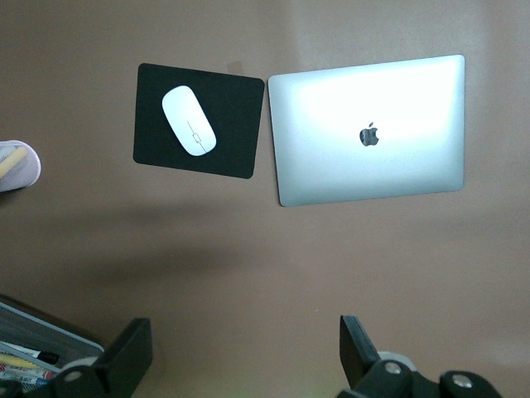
Forward distance along the approach axis, fingertips to the laptop? I need it in centimetres. Answer: 36 cm.
Is it a move to the right to line the TCP up with the laptop? Answer: Yes.
